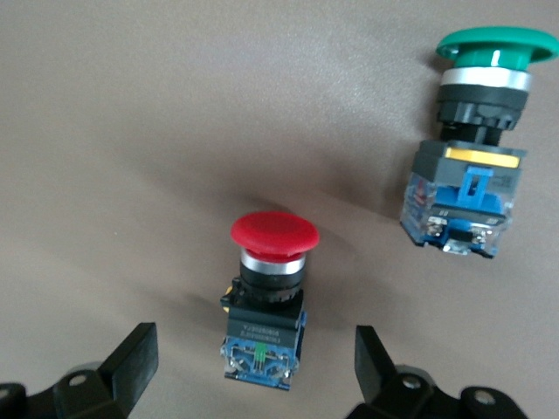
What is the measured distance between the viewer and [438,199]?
0.405ft

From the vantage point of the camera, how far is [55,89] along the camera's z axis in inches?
6.65

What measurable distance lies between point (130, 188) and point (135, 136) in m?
0.027

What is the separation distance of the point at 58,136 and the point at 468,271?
21.8 cm

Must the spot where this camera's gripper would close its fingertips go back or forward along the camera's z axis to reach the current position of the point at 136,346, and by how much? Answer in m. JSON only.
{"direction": "back", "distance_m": 0.035}

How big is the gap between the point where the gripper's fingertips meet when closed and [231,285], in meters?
0.031

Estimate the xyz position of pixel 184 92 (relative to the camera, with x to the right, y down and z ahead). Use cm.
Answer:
(-4.6, -5.7, 16.0)

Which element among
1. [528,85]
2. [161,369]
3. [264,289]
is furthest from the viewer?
[161,369]

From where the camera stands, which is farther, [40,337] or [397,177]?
[40,337]

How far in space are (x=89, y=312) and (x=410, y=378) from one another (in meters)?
0.181

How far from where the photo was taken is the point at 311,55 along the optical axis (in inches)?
5.85

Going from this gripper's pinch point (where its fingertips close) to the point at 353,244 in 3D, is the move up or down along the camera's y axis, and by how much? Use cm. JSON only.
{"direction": "up", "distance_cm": 4.3}

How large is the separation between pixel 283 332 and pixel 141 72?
139mm

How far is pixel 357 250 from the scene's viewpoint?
0.167 metres

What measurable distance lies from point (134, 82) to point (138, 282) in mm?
106

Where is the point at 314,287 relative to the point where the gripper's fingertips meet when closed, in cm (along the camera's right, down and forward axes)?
(2.8, -2.0, 1.1)

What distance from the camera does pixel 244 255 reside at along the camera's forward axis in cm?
14.7

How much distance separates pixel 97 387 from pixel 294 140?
12.1 centimetres

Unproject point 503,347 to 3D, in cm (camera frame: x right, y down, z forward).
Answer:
(11.1, 6.9, 16.8)

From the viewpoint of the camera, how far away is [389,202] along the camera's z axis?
0.159 m

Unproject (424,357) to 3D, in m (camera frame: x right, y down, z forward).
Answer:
(0.075, 0.077, 0.175)

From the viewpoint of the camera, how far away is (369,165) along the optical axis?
0.512 feet

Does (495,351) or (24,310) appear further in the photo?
(24,310)

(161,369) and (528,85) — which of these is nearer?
(528,85)

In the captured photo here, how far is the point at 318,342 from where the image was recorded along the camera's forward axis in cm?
18.2

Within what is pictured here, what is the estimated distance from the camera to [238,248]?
6.93 inches

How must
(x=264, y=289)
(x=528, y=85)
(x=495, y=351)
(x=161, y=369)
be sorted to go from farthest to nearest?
1. (x=161, y=369)
2. (x=495, y=351)
3. (x=264, y=289)
4. (x=528, y=85)
